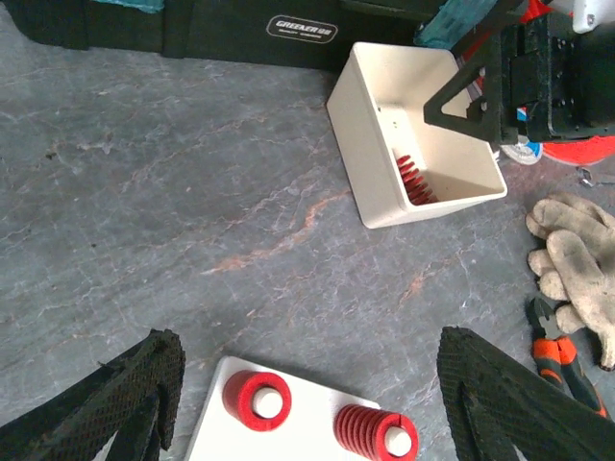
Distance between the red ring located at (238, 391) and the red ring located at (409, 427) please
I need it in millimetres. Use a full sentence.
Measured in 3D, the distance from the red ring located at (238, 391) to the red ring located at (409, 427) is 105 millimetres.
